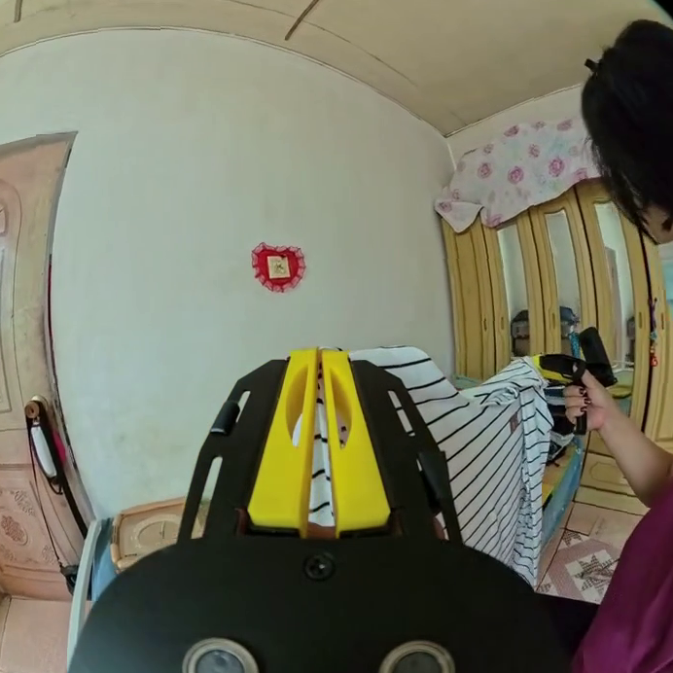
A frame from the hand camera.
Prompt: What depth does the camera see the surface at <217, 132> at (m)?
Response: 1.56 m

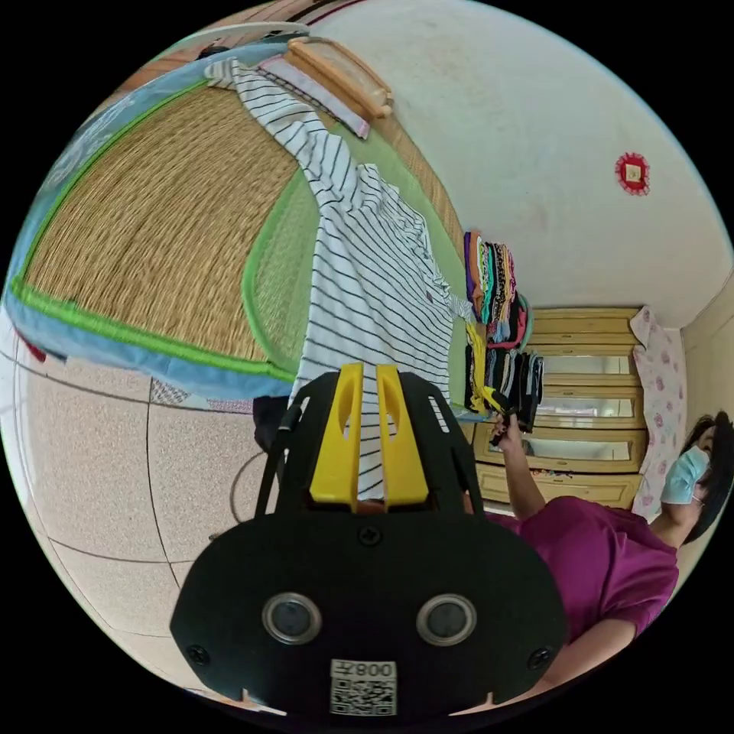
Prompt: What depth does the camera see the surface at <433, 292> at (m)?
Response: 0.86 m

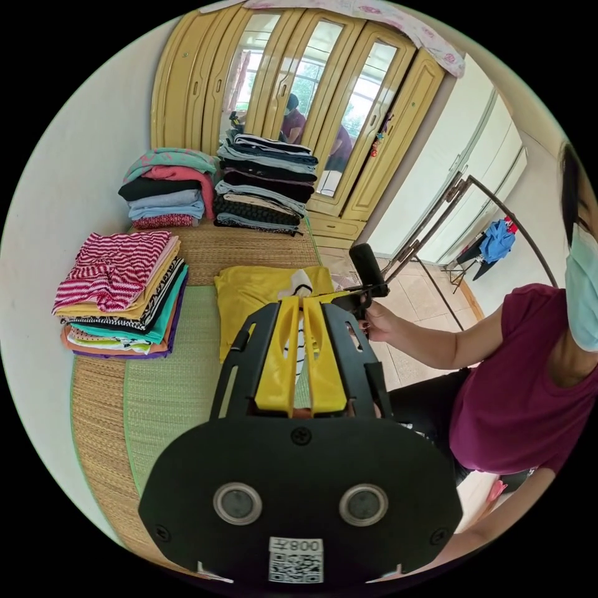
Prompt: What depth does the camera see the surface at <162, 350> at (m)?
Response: 0.58 m

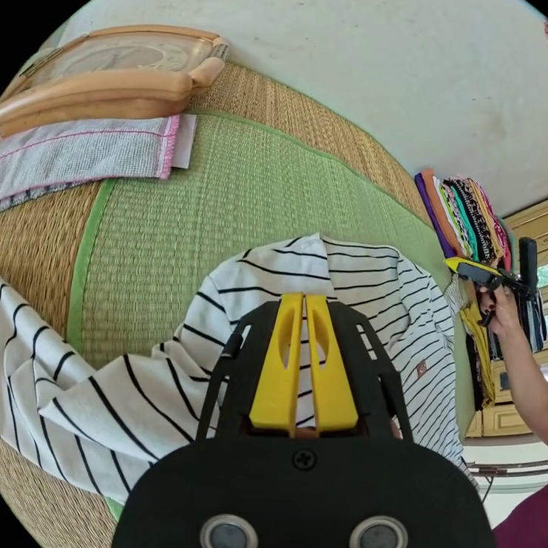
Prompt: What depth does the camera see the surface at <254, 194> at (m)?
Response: 0.36 m

